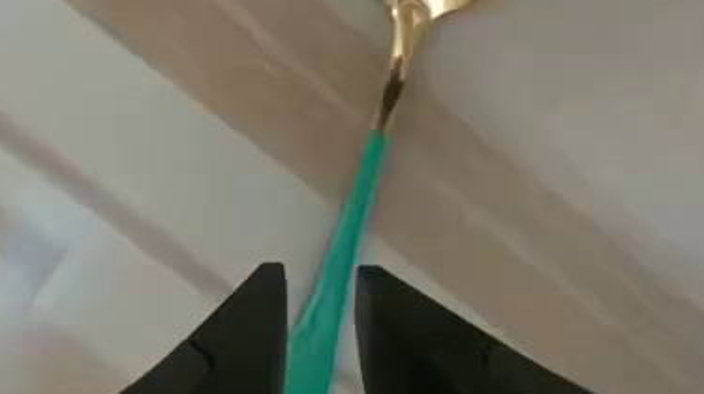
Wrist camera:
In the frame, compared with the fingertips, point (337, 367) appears lower.
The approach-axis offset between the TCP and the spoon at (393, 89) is 0.036 m.
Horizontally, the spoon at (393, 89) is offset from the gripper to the right.
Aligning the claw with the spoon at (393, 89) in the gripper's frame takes 0.018 m to the right and 0.028 m up.
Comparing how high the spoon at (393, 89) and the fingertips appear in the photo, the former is higher.
